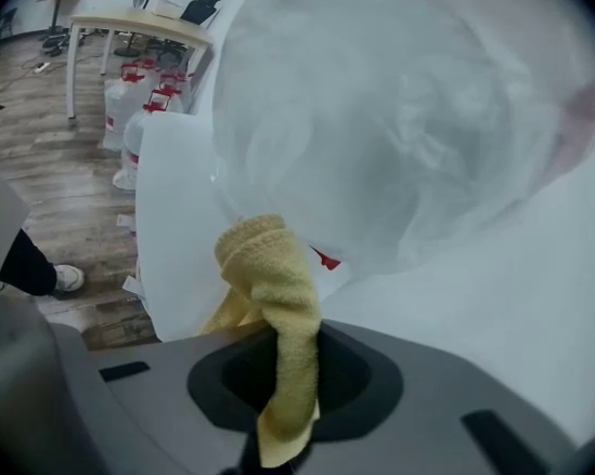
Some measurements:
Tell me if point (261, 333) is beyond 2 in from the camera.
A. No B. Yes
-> B. Yes
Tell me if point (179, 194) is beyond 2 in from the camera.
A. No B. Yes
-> B. Yes
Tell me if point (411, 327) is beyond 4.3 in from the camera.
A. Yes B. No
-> A. Yes
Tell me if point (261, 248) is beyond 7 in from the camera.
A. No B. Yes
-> A. No
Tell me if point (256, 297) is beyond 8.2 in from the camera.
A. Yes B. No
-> B. No
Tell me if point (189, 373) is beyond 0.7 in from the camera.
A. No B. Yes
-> B. Yes
